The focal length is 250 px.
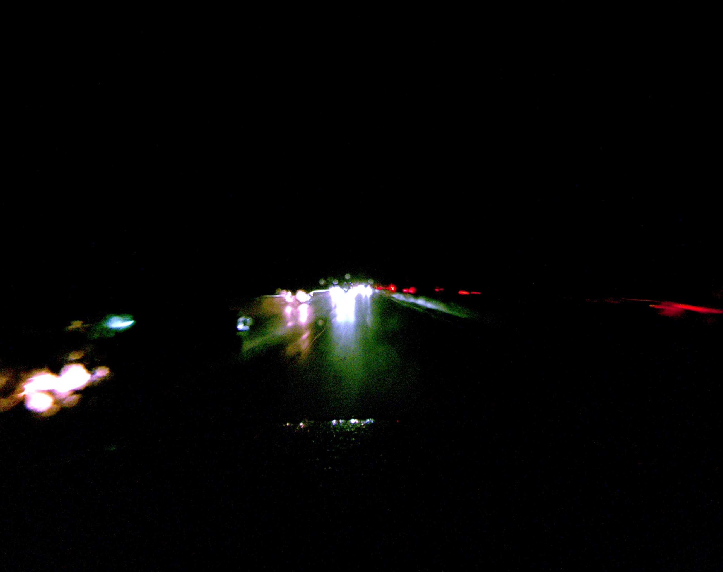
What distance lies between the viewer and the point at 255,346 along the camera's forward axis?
7.30m

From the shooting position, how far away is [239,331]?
235 inches

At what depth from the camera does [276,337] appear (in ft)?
28.1

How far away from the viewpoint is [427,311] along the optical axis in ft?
44.9

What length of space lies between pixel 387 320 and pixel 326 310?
766cm

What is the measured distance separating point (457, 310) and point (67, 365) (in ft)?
32.1

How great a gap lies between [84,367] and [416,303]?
51.7 feet

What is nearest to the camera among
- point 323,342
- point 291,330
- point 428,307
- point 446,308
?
point 323,342

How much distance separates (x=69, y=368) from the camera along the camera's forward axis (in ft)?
10.1

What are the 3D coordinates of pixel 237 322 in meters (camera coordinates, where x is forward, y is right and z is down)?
(6.02, -2.97, 0.80)

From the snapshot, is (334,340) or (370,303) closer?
(334,340)

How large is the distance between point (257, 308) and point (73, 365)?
1973 cm

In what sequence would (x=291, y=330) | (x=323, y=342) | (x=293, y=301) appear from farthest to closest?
(x=293, y=301)
(x=291, y=330)
(x=323, y=342)

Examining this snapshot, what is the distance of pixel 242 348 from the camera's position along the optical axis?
5.98m

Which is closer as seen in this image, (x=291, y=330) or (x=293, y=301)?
(x=291, y=330)

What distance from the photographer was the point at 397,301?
25.2 metres

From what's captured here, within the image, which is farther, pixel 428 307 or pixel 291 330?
pixel 428 307

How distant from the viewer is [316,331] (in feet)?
31.9

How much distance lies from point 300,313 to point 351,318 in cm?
496

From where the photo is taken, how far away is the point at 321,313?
16447 mm

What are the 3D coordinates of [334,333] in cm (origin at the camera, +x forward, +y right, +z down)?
(906, -102, 159)

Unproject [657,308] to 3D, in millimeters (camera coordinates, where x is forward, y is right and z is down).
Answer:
(14027, 16276, 1059)

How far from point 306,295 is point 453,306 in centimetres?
2032
